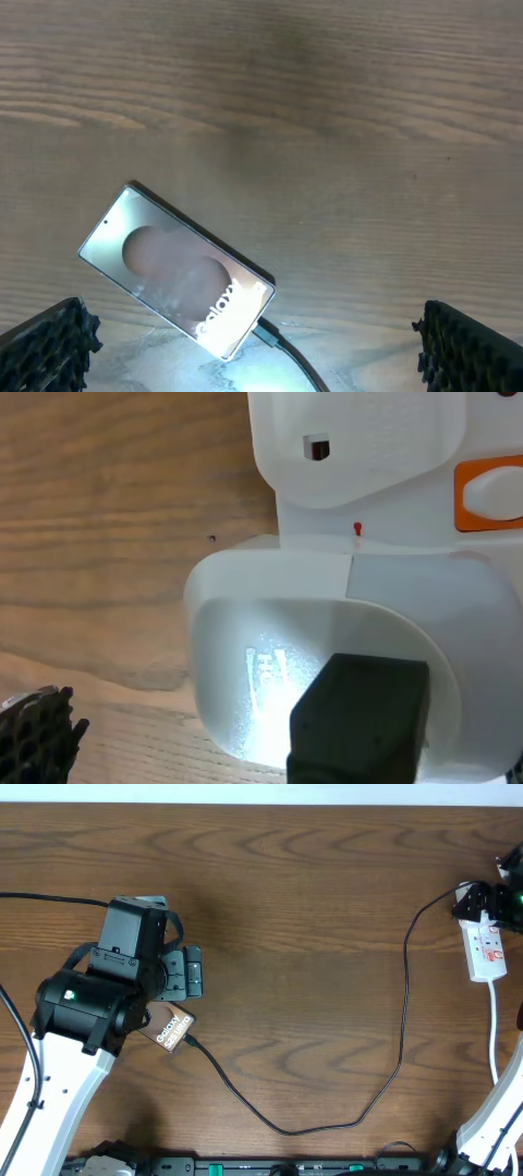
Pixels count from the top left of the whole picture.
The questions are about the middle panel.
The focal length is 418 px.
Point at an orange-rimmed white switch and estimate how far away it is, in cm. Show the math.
Pixel: (506, 492)
Opposite edges: (504, 457), (509, 527)
Span in pixels = sqrt((509 - 504)^2 + (527 - 457)^2) = 70 px
True span ≈ 1.5 cm
Depth = focal length * true span / span in pixels = 418 * 1.5 / 70 = 9.0 cm
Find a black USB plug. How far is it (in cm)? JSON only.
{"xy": [357, 721], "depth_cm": 5.3}
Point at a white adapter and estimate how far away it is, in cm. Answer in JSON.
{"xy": [355, 637], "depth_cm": 7.2}
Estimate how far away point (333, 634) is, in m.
0.07
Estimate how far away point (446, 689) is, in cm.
6.8
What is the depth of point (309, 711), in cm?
5.6
